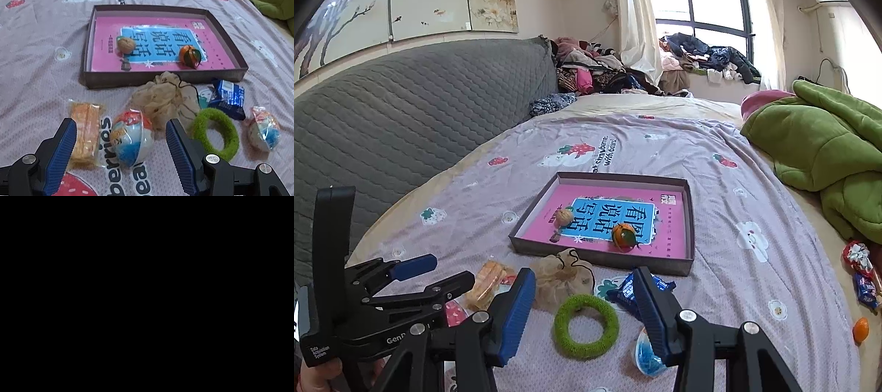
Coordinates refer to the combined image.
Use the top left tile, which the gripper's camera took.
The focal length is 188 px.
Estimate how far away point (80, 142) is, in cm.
20.6
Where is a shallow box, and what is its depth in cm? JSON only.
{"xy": [164, 64], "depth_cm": 33.5}
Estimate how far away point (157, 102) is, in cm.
22.6
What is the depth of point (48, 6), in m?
0.47
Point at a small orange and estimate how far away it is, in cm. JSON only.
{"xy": [189, 54], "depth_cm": 31.0}
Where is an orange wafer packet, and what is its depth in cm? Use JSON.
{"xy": [86, 136], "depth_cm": 21.3}
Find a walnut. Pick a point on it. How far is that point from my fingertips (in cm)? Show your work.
Where the fingertips would meet: at (122, 122), depth ≈ 13.1 cm
Walnut: at (126, 45), depth ≈ 33.7 cm
Ahead = object depth − fingertip depth = 33.7 − 13.1 = 20.6 cm
Right of the fingertips ≈ 0.6 cm
Down from the fingertips ≈ -8.6 cm
Straight-line distance = √(ahead² + right² + down²) = √(20.6² + 0.6² + (-8.6)²) = 22.3 cm
